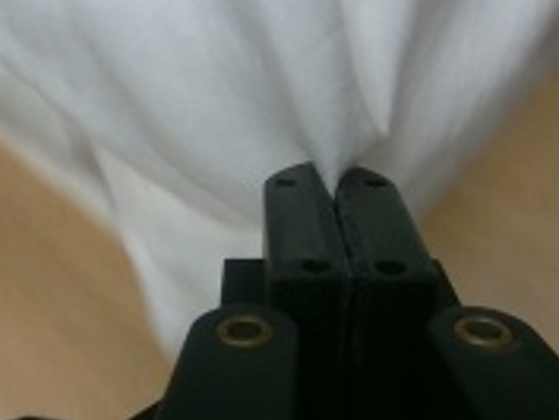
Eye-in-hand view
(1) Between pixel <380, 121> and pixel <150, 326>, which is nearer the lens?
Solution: When pixel <150, 326> and pixel <380, 121> are compared by distance to the camera, the closer is pixel <380, 121>.
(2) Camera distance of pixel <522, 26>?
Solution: The range from the camera to pixel <522, 26> is 13.8 centimeters.
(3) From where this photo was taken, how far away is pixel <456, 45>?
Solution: In camera coordinates, pixel <456, 45> has a depth of 14.0 centimeters.
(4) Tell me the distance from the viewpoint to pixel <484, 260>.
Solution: From where the picture was taken, pixel <484, 260> is about 19.0 centimeters away.
